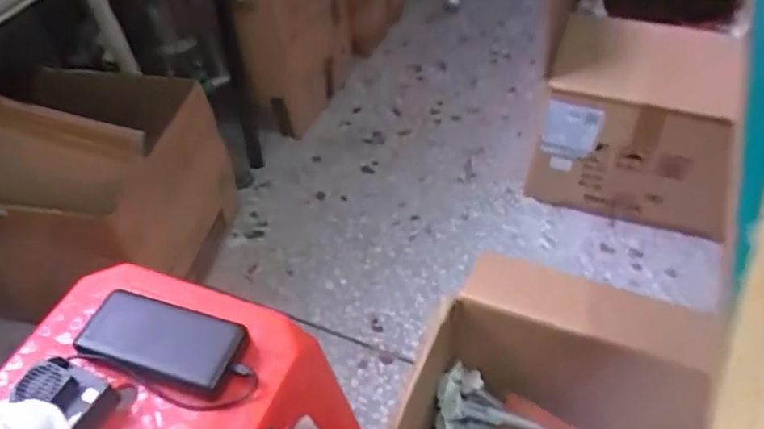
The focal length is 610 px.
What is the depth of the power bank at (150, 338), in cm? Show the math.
Endpoints: (92, 315), (235, 364)
True span ≈ 14.5 cm
Span in pixels = sqrt((235 - 92)^2 + (364 - 315)^2) = 151 px
Depth = focal length * true span / span in pixels = 610 * 14.5 / 151 = 58.6 cm
